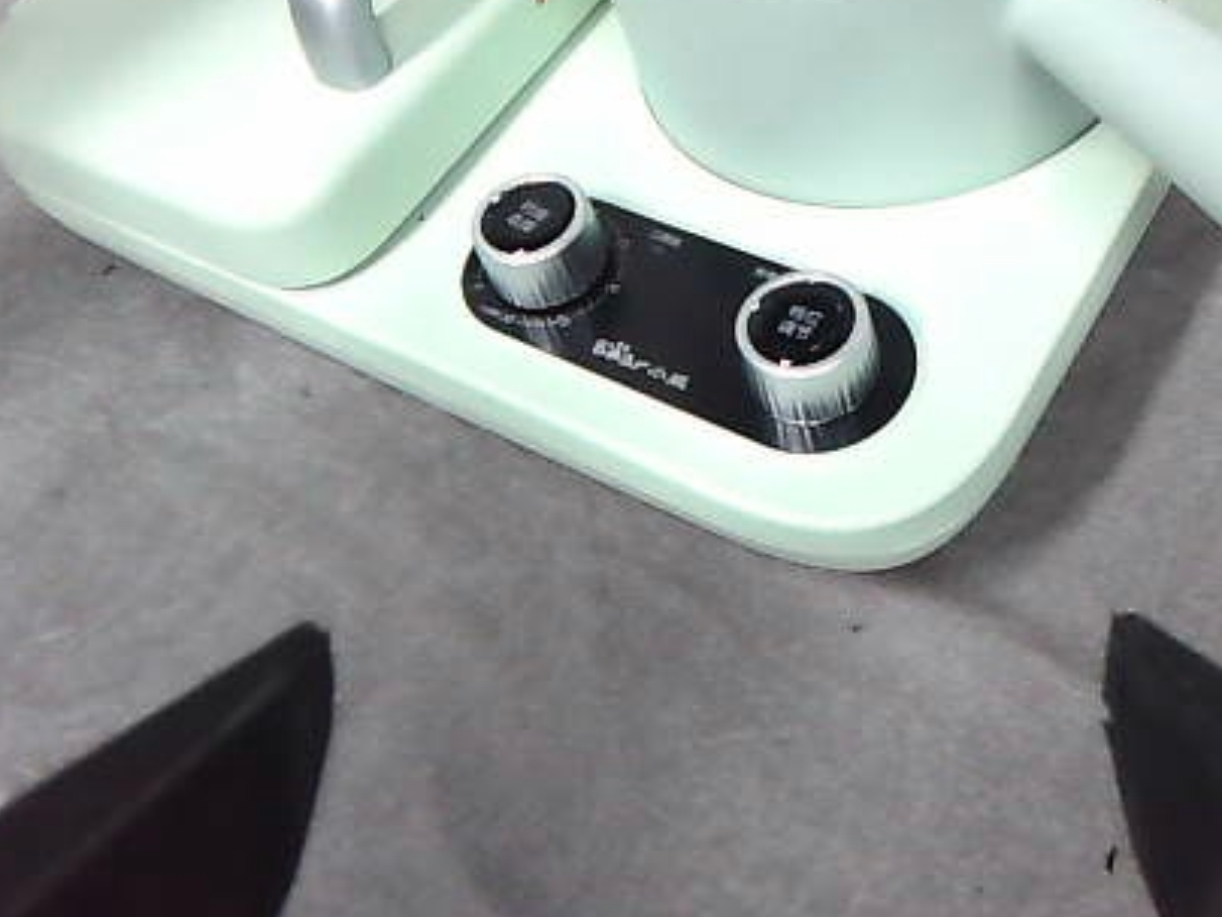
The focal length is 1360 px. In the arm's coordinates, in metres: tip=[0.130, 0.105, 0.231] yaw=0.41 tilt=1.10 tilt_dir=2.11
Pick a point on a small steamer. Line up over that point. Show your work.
Small steamer: at (875, 40)
Spot straight below the gripper: below the image
Offset right in the image ~ 0.014 m
Offset up in the image ~ 0.205 m
Image right, in the arm's axes = (cos(yaw), sin(yaw)) = (cos(0.41), sin(0.41)) = (0.917, 0.399)
Image up, in the arm's axes = (-sin(yaw), cos(yaw)) = (-0.399, 0.917)
Move = offset right * image right + offset up * image up = 0.014 * (0.917, 0.399) + 0.205 * (-0.399, 0.917) = (-0.069, 0.194) m
Target = tip + move = (0.130, 0.105) + (-0.069, 0.194) = (0.061, 0.299) m
Distance to move = sqrt((-0.069)**2 + 0.194**2) = 0.206 m
Lined up to begin with (within 0.02 m)? 0.206 >= 0.02, so no
